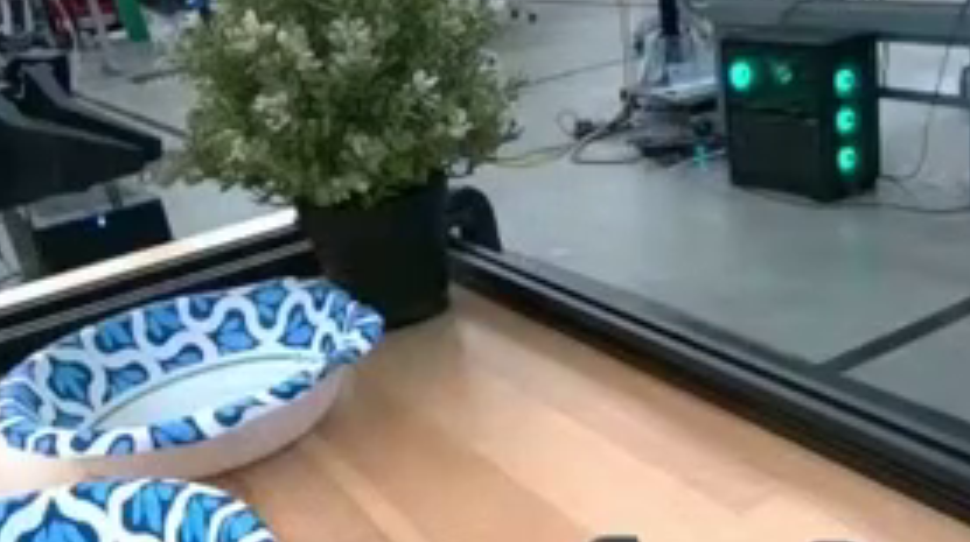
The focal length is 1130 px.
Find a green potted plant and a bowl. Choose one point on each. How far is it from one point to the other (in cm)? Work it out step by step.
Green potted plant: at (355, 92), depth ≈ 56.5 cm
Bowl: at (145, 382), depth ≈ 60.3 cm
Offset in the image plane ≈ 18.9 cm
Depth offset = 60.3 - 56.5 = 3.8 cm
Straight-line distance = √(offset in the image plane² + depth offset²) = √(18.9² + 3.8²) = 19.3 cm
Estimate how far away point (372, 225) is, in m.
0.63
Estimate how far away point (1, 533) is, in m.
0.41
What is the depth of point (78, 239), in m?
2.10
